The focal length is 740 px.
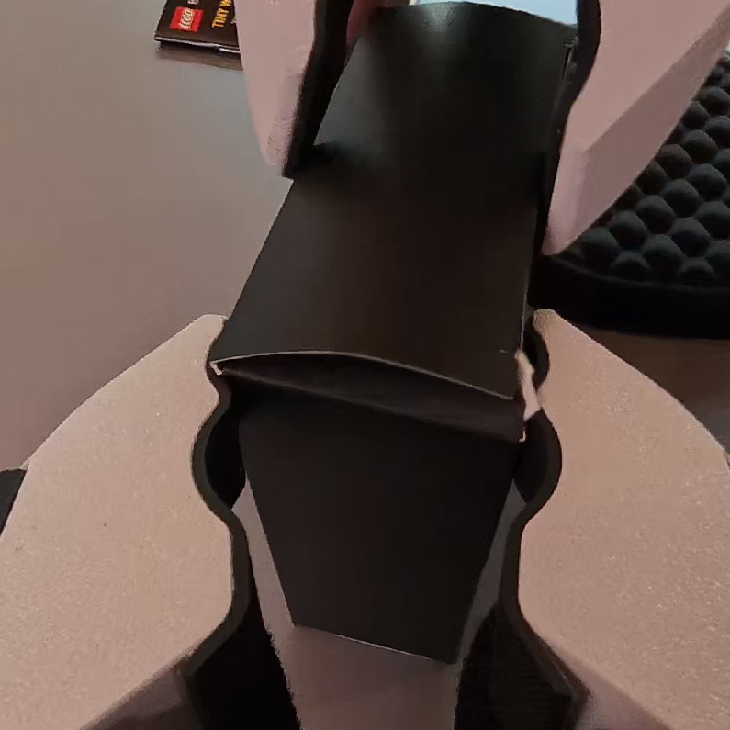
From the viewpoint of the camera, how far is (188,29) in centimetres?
36.8

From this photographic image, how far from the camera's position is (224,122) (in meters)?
0.34

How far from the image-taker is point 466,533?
0.12m

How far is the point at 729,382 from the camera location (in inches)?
10.14

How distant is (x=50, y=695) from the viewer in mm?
66

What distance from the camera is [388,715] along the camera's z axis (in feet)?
0.63

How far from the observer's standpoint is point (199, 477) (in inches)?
3.56
